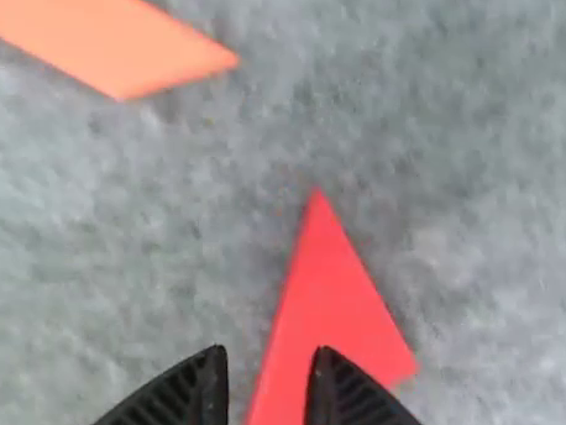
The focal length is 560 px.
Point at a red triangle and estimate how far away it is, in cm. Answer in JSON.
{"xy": [330, 300], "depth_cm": 17.6}
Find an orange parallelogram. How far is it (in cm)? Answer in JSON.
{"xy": [90, 35], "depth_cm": 14.4}
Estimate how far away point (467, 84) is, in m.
0.167
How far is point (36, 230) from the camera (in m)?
0.165
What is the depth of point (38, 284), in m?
0.169
